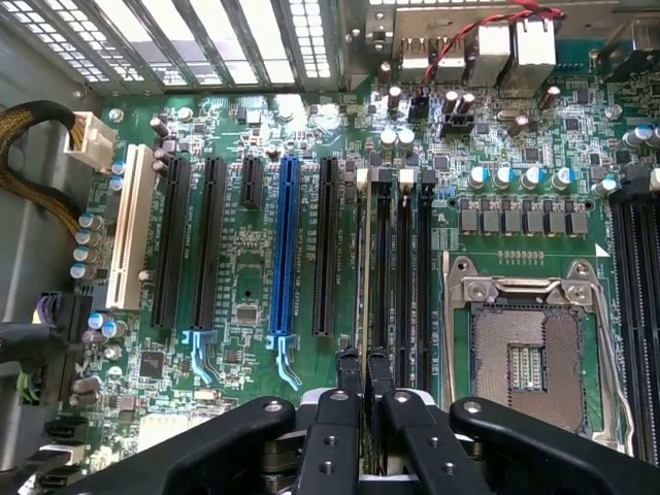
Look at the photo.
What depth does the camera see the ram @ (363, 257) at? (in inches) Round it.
8 inches.

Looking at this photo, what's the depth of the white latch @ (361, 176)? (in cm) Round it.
19 centimeters.

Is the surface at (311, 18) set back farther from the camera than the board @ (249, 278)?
No.

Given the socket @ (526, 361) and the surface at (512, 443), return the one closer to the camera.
The surface at (512, 443).

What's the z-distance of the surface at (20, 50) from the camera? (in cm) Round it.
19 centimeters.

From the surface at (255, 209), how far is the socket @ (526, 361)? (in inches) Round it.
6 inches.

